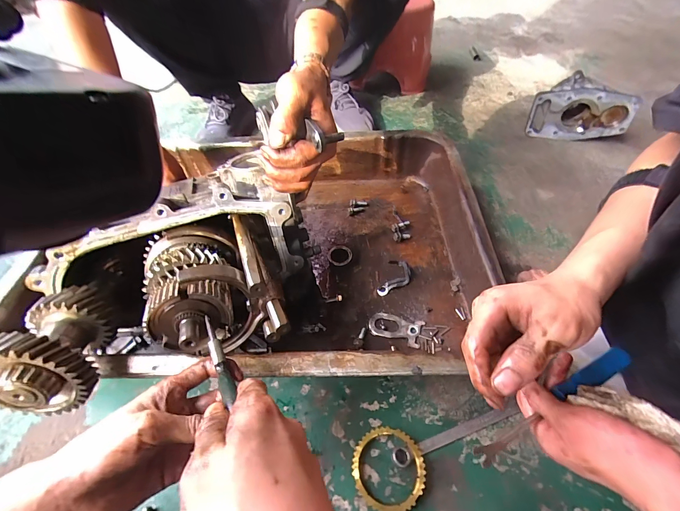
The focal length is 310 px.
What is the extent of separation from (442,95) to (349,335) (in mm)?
804

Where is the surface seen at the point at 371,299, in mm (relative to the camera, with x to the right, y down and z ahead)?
(49, 67, 470)

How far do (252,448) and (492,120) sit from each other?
0.938 m

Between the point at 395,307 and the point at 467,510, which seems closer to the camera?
the point at 467,510

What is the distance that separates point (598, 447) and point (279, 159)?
344 mm

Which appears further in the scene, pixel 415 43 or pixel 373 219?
pixel 415 43

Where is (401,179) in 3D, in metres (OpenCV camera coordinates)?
(0.127, -0.156, 0.631)

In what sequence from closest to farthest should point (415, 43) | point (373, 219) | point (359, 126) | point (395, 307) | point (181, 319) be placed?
point (181, 319) < point (395, 307) < point (373, 219) < point (359, 126) < point (415, 43)

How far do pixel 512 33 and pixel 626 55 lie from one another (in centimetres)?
39.7

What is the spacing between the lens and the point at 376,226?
0.562 meters

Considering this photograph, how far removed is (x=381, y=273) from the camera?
0.496 meters

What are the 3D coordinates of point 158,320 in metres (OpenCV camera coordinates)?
(-0.174, 0.062, 0.293)

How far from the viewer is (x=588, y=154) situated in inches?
28.33

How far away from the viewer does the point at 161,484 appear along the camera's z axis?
9.14 inches

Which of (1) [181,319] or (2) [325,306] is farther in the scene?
(2) [325,306]

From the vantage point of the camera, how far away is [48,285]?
0.315 metres

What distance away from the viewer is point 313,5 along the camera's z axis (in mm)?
377

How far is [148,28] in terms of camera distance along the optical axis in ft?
1.600

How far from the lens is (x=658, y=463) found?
7.87 inches

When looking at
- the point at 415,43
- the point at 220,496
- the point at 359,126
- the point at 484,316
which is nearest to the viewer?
the point at 220,496

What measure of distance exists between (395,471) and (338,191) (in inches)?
18.59

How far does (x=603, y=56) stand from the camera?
1.075 meters

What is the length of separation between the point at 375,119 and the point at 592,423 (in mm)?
808
